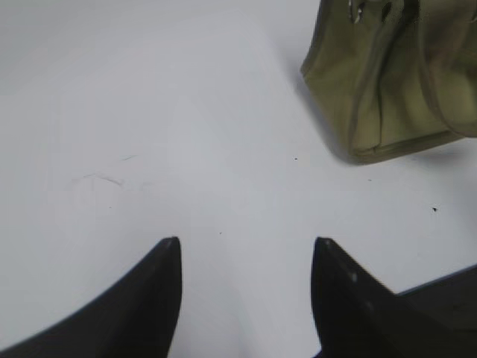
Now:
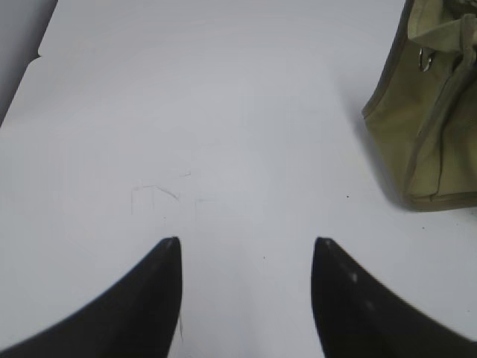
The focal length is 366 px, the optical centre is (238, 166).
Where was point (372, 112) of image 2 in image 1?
[310, 70]
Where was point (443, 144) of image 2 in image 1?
[381, 95]
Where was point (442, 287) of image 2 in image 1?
[391, 235]
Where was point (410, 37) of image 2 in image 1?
out of view
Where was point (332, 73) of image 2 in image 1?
[266, 32]
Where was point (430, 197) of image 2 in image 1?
[373, 149]
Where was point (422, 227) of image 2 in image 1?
[369, 180]
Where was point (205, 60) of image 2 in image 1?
[131, 30]
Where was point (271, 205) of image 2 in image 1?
[221, 179]
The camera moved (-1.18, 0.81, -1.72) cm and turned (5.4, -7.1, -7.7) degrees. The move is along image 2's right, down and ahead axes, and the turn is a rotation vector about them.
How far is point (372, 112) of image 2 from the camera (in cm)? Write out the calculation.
Match in image 1: (310, 70)
Lens distortion: small
Without the rotation = (310, 70) rotated by (-5.4, 7.1, 7.7) degrees = (367, 117)
Parallax in x = 367 - 372 = -5 px, too small to triangulate
Depth: about 45.0 cm
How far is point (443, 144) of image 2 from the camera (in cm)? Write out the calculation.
Match in image 1: (381, 95)
Lens distortion: small
Without the rotation = (381, 95) rotated by (-5.4, 7.1, 7.7) degrees = (441, 151)
Parallax in y = 151 - 144 = 7 px, too small to triangulate
Depth: about 36.2 cm
